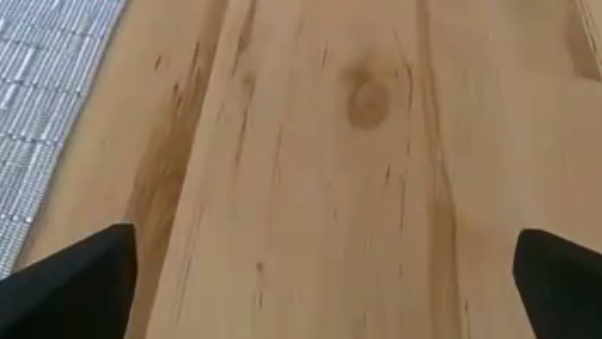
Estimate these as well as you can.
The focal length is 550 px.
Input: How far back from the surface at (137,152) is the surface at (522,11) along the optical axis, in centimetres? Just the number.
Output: 7.9
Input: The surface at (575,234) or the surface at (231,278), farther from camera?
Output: surface at (575,234)
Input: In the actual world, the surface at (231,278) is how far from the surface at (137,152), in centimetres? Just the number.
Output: 5.9
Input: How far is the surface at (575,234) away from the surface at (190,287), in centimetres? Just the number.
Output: 14.3
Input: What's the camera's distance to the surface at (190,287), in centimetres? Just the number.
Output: 17.6
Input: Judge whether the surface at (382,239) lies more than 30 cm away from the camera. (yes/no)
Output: no
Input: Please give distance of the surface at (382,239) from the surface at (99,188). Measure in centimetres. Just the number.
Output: 10.0
